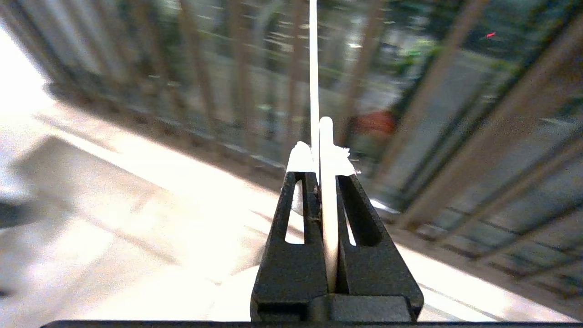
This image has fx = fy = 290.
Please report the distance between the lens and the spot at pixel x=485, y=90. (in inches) around 19.1 in
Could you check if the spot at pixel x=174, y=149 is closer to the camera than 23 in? nope
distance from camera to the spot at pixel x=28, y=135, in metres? around 1.323 m
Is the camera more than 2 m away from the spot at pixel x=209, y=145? nope
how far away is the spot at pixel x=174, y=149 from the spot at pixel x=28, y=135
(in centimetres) around 76.6 cm
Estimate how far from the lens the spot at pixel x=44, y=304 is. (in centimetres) around 111.6 cm
